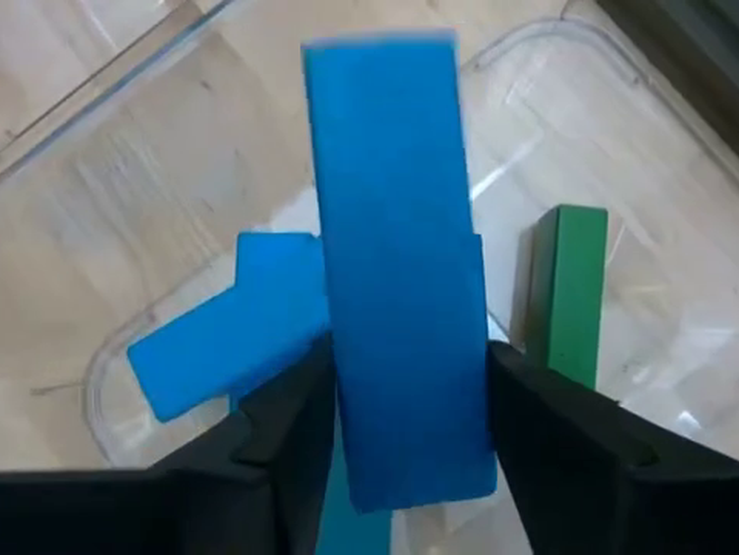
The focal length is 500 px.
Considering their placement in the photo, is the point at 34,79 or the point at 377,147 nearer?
the point at 377,147

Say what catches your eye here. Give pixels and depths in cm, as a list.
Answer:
- green block [570,293]: 14.4 cm
- long blue block [393,262]: 9.5 cm

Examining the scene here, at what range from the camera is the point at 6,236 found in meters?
0.18

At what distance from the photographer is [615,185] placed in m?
0.17

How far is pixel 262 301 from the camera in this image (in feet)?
0.46

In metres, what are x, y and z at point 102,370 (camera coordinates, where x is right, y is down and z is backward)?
(-0.096, 0.034, -0.177)

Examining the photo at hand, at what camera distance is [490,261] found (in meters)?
0.17

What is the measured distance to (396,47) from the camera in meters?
0.09

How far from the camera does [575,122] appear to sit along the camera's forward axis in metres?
0.18

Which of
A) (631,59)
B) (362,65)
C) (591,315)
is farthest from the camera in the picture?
(631,59)

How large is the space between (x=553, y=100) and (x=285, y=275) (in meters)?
0.12

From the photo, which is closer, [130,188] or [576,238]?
[576,238]

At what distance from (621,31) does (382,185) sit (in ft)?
0.46

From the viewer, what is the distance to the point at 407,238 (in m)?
0.10

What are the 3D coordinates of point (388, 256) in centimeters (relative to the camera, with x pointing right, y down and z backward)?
(0.4, -0.4, -9.5)

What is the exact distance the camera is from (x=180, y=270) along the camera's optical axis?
0.590 feet

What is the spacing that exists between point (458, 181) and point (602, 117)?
0.369ft

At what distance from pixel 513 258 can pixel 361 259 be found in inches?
3.68
